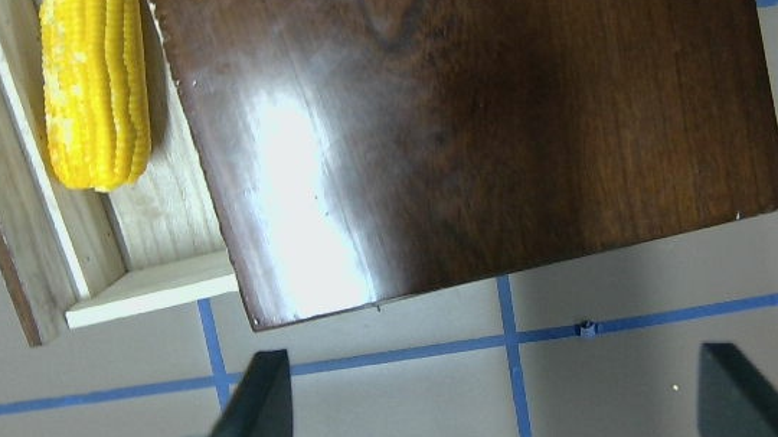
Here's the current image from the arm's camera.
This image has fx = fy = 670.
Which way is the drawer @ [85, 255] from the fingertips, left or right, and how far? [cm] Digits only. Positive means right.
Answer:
-21.8
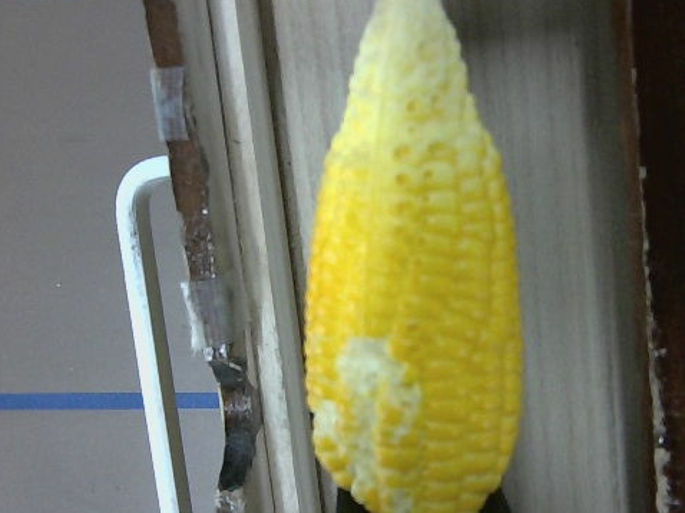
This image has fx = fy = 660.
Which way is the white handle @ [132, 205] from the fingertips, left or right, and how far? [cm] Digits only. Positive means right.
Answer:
-9.5
